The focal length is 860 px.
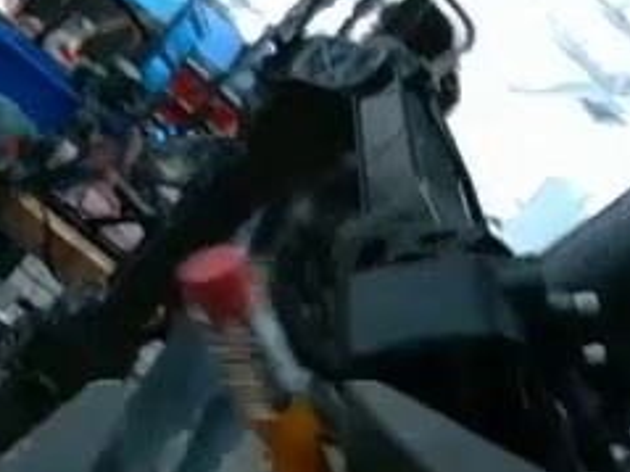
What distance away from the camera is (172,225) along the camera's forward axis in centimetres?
61.9

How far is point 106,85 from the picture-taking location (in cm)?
180.0

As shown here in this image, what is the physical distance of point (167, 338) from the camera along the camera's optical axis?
0.644 meters

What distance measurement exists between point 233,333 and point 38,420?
1.935 feet

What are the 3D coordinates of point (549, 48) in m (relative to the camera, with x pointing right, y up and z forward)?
(1.251, 1.018, 5.002)

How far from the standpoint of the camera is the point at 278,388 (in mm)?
110

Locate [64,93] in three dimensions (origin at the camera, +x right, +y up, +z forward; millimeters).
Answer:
(-574, 327, 1907)

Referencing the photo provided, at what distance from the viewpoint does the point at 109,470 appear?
8.2cm

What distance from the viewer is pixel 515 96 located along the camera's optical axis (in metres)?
5.047

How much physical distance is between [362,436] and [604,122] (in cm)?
513.7

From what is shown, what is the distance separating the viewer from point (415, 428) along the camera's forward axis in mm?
92

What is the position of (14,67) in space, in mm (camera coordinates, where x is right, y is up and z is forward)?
(-697, 393, 1918)

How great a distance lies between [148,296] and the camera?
0.624 metres

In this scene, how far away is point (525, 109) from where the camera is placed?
16.512 ft
